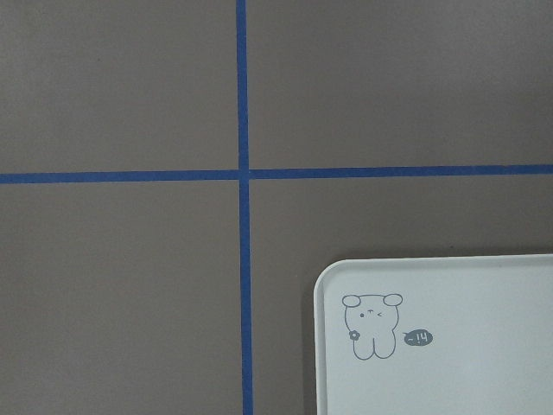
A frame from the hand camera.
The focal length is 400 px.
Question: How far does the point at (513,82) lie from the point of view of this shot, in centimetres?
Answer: Close to 41.6 cm.

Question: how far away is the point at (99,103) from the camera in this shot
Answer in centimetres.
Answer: 40.3 cm.

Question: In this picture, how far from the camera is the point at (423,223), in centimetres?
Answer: Roughly 40.5 cm from the viewpoint.

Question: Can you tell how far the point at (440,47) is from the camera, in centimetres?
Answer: The camera is 41.6 cm from the point at (440,47).

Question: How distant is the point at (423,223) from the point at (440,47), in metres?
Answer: roughly 0.183 m

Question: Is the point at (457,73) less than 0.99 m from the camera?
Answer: yep

